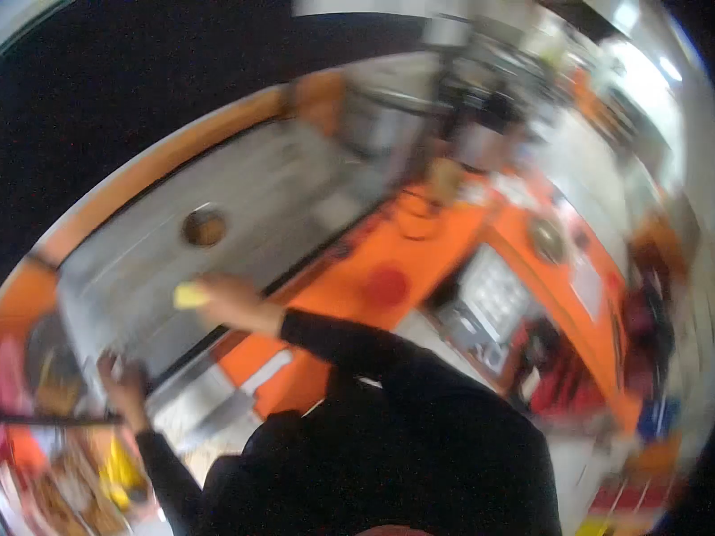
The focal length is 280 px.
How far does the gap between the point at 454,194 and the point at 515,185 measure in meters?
0.373

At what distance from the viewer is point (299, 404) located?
552 millimetres

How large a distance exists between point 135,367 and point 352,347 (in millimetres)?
417

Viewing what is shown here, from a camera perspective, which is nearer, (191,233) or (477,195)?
(191,233)

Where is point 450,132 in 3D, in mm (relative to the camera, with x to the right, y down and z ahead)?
(337, -469, 841)

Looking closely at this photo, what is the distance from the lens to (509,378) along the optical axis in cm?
150.5

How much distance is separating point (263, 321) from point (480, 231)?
0.752m

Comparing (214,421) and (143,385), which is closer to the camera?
(143,385)

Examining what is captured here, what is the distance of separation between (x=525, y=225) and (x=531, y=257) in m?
0.146

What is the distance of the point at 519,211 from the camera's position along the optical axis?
3.062ft

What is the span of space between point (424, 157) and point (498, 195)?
35.1 centimetres

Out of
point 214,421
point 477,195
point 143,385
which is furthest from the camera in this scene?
point 477,195

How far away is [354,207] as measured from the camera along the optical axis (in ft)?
2.278

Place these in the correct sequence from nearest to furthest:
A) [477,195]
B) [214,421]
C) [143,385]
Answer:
[143,385] → [214,421] → [477,195]

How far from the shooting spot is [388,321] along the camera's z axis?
2.300ft

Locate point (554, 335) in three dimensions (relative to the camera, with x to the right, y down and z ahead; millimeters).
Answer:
(1126, 373, 1217)

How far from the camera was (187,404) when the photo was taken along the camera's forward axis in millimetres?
468

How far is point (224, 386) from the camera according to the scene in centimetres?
51.0

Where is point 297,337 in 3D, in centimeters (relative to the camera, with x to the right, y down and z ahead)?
(-8.6, 10.2, 38.8)

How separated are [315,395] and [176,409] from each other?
12.86 inches

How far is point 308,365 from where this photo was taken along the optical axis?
581 mm

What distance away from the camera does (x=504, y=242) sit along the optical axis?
0.875 metres
